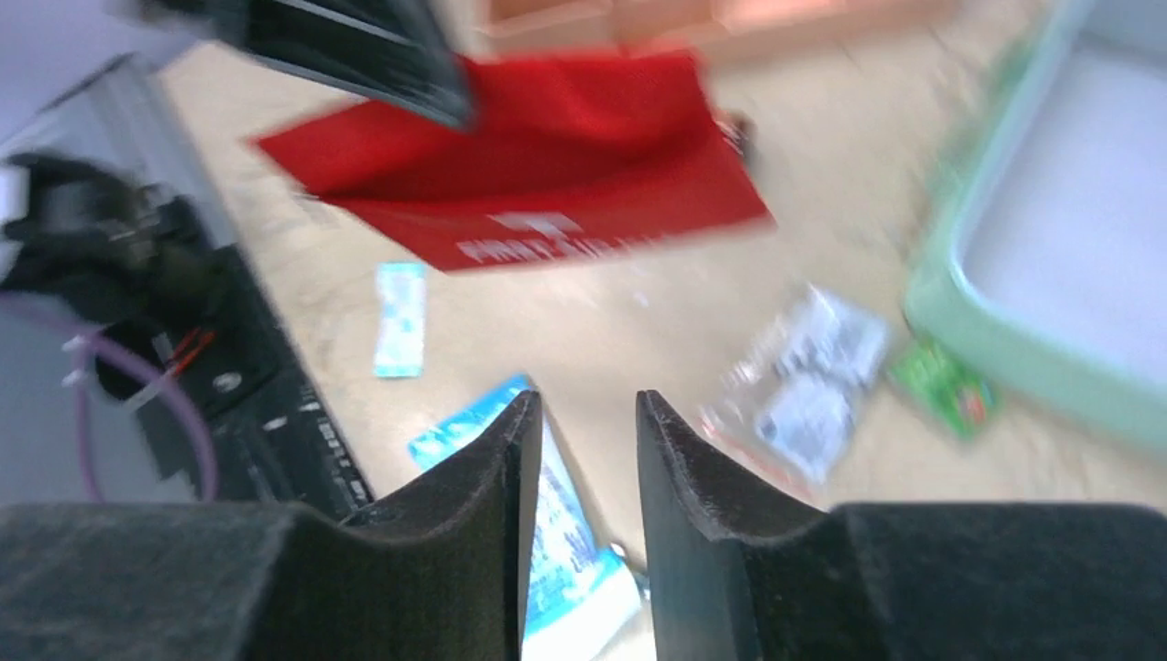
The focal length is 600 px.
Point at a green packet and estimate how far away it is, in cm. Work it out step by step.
Location: (941, 386)
Edge pixels: (928, 409), (963, 367)
Apparent size = √((963 − 928)² + (409 − 367)²) = 55 px
Actual size ≈ 3.3 cm
Distance from the camera = focal length × actual size ÷ apparent size = 600 × 3.3 ÷ 55 = 36.0 cm
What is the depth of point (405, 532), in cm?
6.6
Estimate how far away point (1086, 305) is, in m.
0.357
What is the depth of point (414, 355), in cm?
43.5
